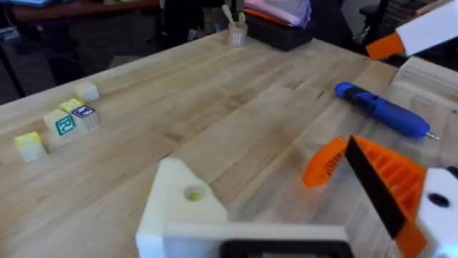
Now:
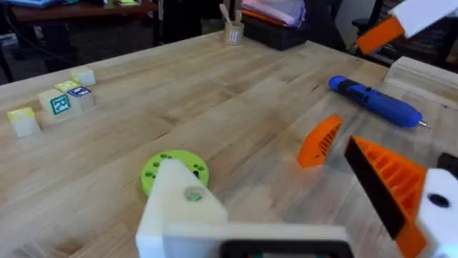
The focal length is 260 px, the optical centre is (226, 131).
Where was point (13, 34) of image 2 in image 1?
[14, 28]
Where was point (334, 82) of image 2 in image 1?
[340, 89]
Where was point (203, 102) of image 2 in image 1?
[207, 115]
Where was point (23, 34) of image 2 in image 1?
[24, 35]
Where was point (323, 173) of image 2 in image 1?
[328, 192]
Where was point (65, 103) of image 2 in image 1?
[70, 123]
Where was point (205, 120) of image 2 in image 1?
[210, 136]
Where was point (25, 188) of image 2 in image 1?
[34, 220]
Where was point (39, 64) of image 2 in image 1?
[41, 58]
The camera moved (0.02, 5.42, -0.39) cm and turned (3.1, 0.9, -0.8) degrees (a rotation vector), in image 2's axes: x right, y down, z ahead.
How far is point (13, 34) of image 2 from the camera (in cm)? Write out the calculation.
Match in image 1: (14, 28)
Lens distortion: small
With the camera's turn undone = (14, 28) rotated by (-3.1, -0.9, 0.8) degrees = (13, 40)
Parallax in y = 40 − 34 = 6 px, too small to triangulate
Depth ≈ 250.9 cm
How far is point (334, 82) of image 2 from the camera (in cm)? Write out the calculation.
Match in image 1: (340, 89)
Lens distortion: small
With the camera's turn undone = (340, 89) rotated by (-3.1, -0.9, 0.8) degrees = (335, 105)
Parallax in y = 105 − 82 = 23 px
Pixels from centre = 105 − 131 = -26 px
Depth = (focal length × move down − pixels from centre × move ahead) / parallax = (260 × 5.42 − (-26) × (-0.39)) / 23 = (1409.2 − 10.14) / 23 = 1399.06 / 23 = 60.8 cm
